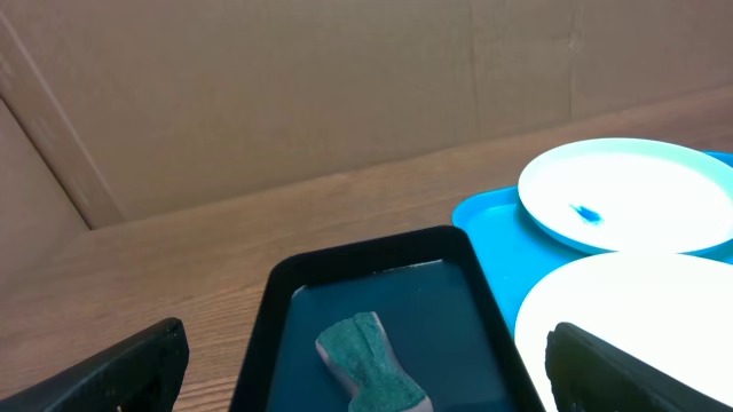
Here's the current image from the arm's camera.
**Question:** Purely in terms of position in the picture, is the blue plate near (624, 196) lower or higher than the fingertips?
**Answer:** Higher

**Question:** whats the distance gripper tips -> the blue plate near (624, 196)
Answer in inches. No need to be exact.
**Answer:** 15 inches

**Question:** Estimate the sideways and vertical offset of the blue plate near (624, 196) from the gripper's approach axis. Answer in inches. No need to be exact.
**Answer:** Right by 10 inches, down by 3 inches

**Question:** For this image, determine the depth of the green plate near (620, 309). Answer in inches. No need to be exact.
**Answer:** 11 inches

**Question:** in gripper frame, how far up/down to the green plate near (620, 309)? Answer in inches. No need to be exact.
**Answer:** Down by 4 inches

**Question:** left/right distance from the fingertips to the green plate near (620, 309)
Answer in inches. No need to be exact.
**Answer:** Right by 7 inches

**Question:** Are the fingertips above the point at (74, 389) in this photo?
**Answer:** Yes

